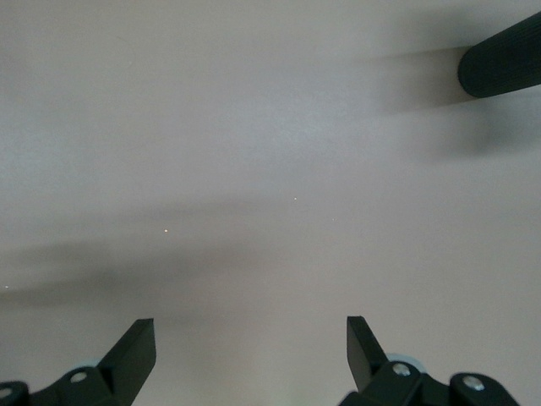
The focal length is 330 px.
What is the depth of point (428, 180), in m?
0.613
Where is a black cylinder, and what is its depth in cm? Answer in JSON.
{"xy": [502, 63], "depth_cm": 49.4}
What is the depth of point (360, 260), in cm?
63.0
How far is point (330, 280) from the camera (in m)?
0.633
